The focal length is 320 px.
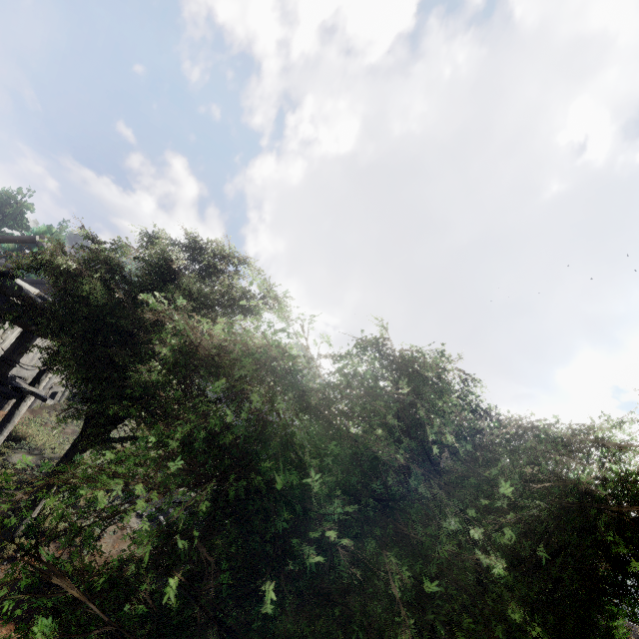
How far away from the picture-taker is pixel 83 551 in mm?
8461

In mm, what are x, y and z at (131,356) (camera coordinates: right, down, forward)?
(-4446, 884, 7547)

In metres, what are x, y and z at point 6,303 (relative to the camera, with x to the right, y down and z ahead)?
(-8.11, -0.43, 8.27)

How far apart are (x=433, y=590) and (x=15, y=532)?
11349 mm

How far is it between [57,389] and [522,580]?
2183 cm

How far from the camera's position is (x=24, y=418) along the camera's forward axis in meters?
14.7

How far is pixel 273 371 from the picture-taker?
220cm

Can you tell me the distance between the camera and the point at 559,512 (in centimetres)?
330

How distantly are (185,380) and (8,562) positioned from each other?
352 inches

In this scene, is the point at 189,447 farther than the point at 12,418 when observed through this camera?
No

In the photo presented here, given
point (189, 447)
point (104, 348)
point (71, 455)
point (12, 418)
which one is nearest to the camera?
point (189, 447)

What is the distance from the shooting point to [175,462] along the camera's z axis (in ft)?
4.37

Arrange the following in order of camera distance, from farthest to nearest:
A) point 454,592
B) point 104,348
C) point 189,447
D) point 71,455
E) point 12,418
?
point 12,418 → point 71,455 → point 104,348 → point 189,447 → point 454,592

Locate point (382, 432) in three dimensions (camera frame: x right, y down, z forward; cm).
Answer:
(65, 116, 326)

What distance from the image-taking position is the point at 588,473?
8.98ft

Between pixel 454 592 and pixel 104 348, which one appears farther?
pixel 104 348

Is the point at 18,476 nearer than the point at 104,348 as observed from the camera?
No

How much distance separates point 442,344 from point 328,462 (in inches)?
100

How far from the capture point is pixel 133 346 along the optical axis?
801cm

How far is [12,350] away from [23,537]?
544 cm

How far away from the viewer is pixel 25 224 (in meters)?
31.8

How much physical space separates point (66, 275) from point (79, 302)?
0.80 meters

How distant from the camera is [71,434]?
15133mm
